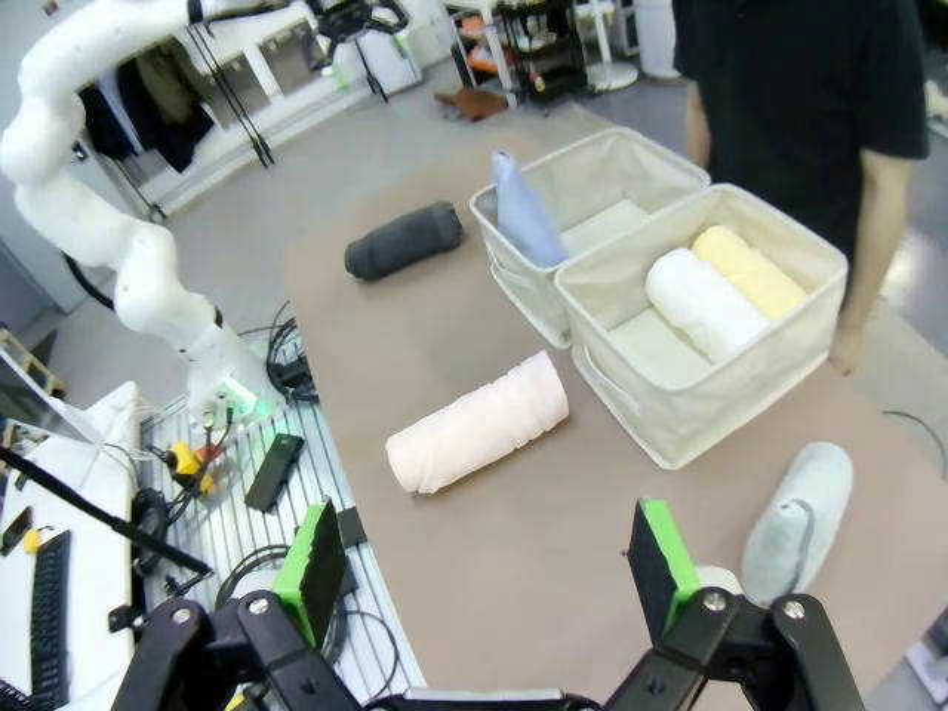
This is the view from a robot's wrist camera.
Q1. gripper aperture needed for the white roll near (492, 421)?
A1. I'd say 83 millimeters.

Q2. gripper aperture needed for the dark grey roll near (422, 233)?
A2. I'd say 79 millimeters.

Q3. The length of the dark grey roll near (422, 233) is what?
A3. Somewhere around 206 millimeters.

